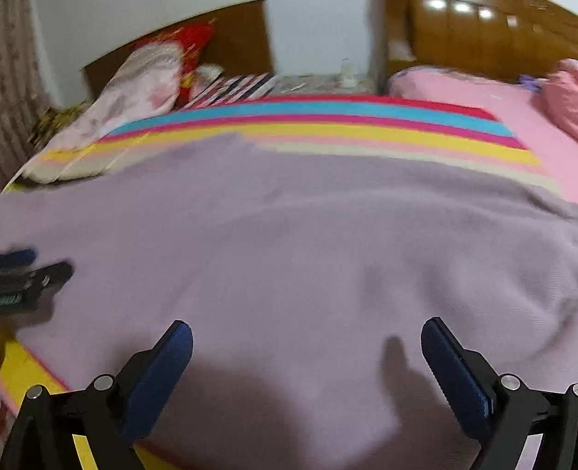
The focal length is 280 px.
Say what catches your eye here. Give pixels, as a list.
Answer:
- pink sheet (533,99)

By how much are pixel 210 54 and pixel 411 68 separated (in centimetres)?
107.7

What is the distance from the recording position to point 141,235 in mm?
198

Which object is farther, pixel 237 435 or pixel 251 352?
pixel 251 352

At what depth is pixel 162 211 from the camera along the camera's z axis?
0.709ft

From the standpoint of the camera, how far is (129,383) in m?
0.064

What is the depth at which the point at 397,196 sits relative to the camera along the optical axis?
0.190 metres

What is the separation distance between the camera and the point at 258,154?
0.271 metres

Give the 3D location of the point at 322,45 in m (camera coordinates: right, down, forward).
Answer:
(0.157, -0.995, 1.254)

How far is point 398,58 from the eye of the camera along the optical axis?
1083mm

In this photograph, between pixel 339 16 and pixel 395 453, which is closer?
pixel 395 453

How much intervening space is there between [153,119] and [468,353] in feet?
2.156

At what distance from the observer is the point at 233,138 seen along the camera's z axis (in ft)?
0.937

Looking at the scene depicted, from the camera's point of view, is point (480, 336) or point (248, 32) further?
point (248, 32)

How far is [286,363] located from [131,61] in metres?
1.659

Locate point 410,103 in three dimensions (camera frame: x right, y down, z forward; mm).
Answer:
(197, -221, 405)

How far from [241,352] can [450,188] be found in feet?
0.587

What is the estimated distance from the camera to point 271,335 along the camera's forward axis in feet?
0.419
